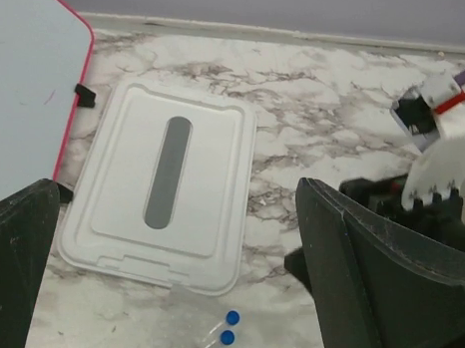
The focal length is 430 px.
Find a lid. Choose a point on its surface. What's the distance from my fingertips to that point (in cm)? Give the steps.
Where the fingertips would meet: at (179, 188), depth ≈ 14.9 cm
Lid: at (151, 228), depth ≈ 51.7 cm
Ahead = object depth - fingertip depth = 51.7 - 14.9 = 36.8 cm
Right of the fingertips ≈ -5.2 cm
Down from the fingertips ≈ 9.5 cm
Distance = sqrt(ahead^2 + right^2 + down^2) = sqrt(36.8^2 + (-5.2)^2 + 9.5^2) = 38.4 cm
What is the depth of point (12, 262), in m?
0.109
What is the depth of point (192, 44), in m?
0.720
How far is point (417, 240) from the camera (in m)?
0.092
